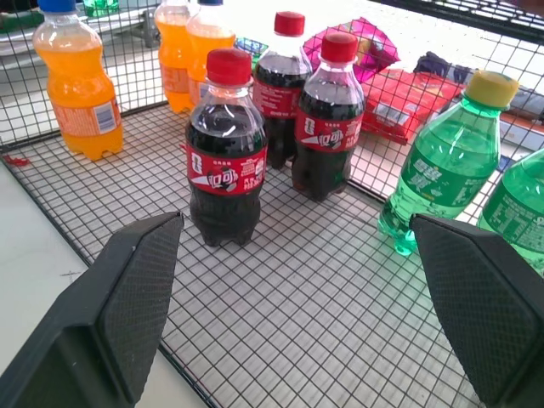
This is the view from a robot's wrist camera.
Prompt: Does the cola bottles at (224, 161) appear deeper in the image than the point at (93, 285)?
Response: Yes.

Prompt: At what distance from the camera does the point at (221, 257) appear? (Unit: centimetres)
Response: 29.2 centimetres.

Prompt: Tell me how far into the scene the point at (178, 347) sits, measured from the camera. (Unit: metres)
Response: 0.228 metres.

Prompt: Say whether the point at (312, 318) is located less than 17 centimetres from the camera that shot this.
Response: No.

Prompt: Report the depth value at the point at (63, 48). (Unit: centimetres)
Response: 30.4 centimetres.

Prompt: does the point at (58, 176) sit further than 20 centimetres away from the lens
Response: Yes.

